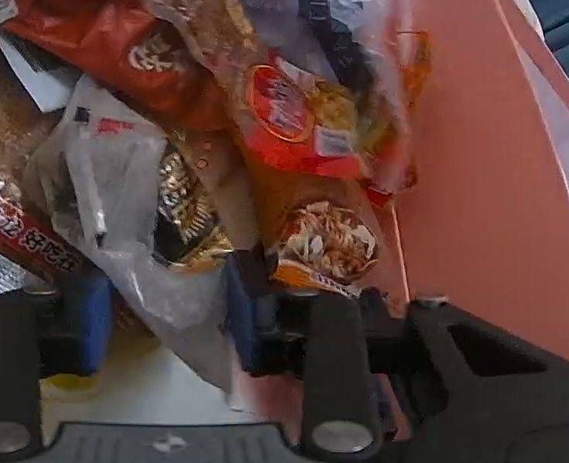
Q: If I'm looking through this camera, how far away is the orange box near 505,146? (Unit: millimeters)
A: 253
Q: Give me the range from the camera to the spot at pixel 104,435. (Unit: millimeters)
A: 63
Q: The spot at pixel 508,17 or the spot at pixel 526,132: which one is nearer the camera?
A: spot at pixel 526,132
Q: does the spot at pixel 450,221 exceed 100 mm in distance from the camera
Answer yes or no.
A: yes
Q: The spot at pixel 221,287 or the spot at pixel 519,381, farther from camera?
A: spot at pixel 221,287
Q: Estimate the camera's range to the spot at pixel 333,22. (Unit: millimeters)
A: 267
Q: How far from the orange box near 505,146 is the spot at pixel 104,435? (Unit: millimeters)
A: 234
